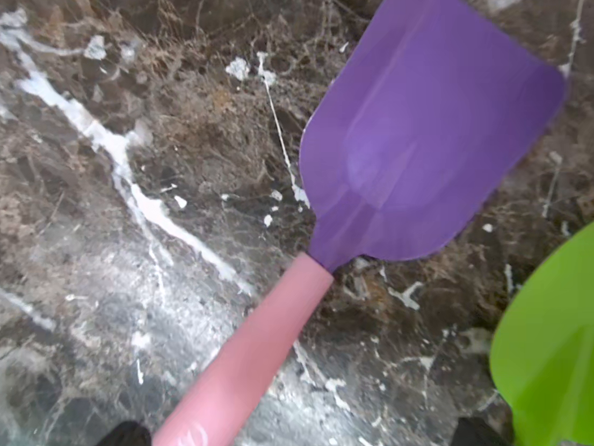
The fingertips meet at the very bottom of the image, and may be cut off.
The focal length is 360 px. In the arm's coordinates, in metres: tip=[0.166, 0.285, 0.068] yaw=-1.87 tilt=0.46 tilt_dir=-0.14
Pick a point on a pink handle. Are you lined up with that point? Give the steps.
Pink handle: at (193, 439)
Going straight down, the gripper lands at: (314, 358)
Gap right in the picture ≈ -0.040 m
Gap up in the picture ≈ -0.016 m
Picture right, in the arm's axes = (cos(yaw), sin(yaw)) = (cos(-1.87), sin(-1.87)) = (-0.295, -0.956)
Picture up, in the arm's axes = (-sin(yaw), cos(yaw)) = (0.956, -0.295)
Move = gap right × picture right + gap up × picture up = -0.040 × (-0.295, -0.956) + (-0.016) × (0.956, -0.295) = (-0.003, 0.043) m
New position = tip + move = (0.166, 0.285) + (-0.003, 0.043) = (0.163, 0.328) m
Distance to move = √((-0.003)² + 0.043²) = 0.043 m
Lined up (within 0.02 m)? 0.043 ≥ 0.02, so no
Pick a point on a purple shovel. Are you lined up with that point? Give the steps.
Purple shovel: at (440, 103)
Going straight down, the gripper lands at: (314, 358)
Gap right in the picture ≈ 0.047 m
Gap up in the picture ≈ 0.096 m
Picture right, in the arm's axes = (cos(yaw), sin(yaw)) = (cos(-1.87), sin(-1.87)) = (-0.295, -0.956)
Picture up, in the arm's axes = (-sin(yaw), cos(yaw)) = (0.956, -0.295)
Move = gap right × picture right + gap up × picture up = 0.047 × (-0.295, -0.956) + 0.096 × (0.956, -0.295) = (0.078, -0.073) m
New position = tip + move = (0.166, 0.285) + (0.078, -0.073) = (0.244, 0.212) m
Distance to move = √(0.078² + (-0.073)²) = 0.107 m
Lined up (within 0.02 m)? 0.107 ≥ 0.02, so no
